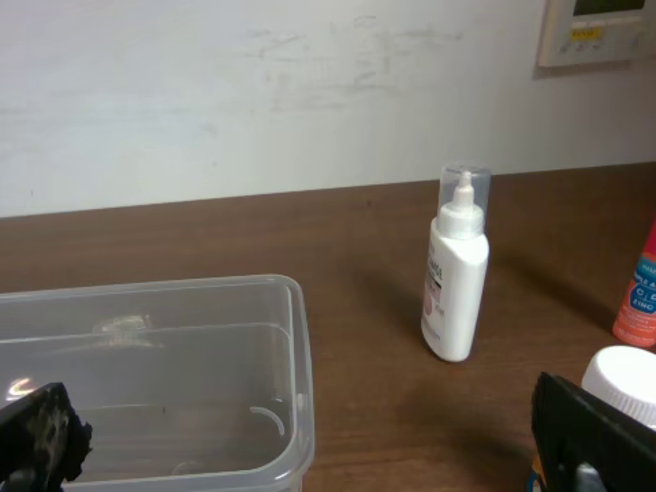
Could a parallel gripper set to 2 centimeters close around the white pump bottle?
No
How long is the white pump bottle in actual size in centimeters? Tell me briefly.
around 13.9 centimeters
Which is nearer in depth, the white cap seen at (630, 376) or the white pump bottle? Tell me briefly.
It looks like the white cap is nearer.
